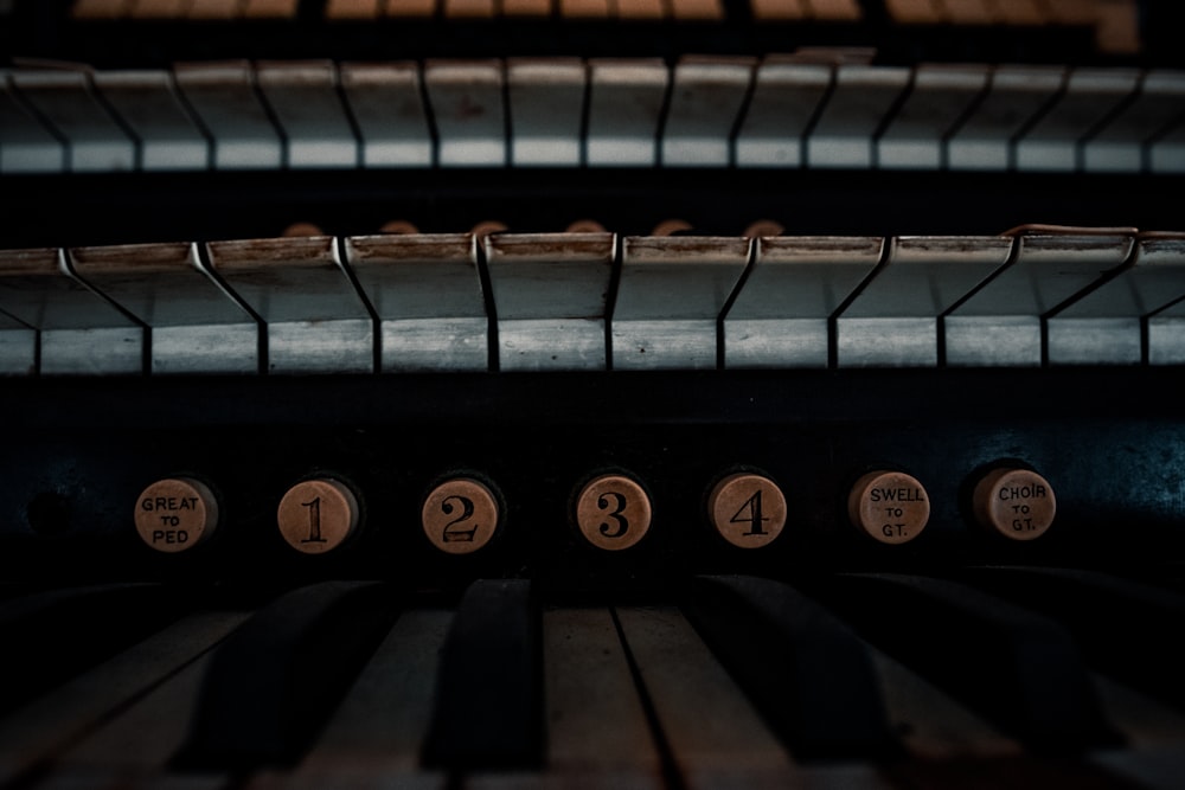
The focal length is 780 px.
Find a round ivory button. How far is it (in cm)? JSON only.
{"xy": [175, 514], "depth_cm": 14.4}
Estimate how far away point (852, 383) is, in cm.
15.7
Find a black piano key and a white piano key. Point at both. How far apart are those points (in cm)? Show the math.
Black piano key: pixel (980, 654), depth ≈ 10.6 cm
White piano key: pixel (175, 306), depth ≈ 14.4 cm
Difference in the image plane ≈ 14.0 cm
Depth difference = 14.4 - 10.6 = 3.8 cm
Distance = √(difference in the image plane² + depth difference²) = √(14.0² + 3.8²) = 14.5 cm
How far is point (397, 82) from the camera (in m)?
0.191
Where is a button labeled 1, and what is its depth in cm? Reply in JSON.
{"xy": [318, 515], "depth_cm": 14.1}
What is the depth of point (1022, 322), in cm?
15.7
